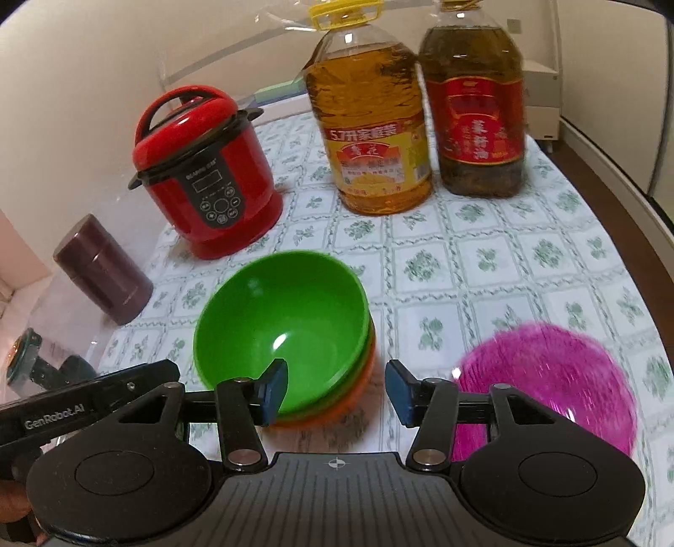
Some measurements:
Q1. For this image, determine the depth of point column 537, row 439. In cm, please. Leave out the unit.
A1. 5.5

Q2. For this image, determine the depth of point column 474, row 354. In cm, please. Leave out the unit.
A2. 24.2

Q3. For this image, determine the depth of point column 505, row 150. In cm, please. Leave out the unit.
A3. 37.9

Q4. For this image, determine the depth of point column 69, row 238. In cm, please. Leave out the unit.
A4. 38.3

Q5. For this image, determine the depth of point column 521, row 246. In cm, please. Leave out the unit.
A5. 36.1

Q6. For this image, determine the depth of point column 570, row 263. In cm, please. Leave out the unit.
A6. 32.1

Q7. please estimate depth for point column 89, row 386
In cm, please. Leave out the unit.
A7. 12.4

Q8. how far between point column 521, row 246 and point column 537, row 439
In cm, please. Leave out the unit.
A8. 37.7

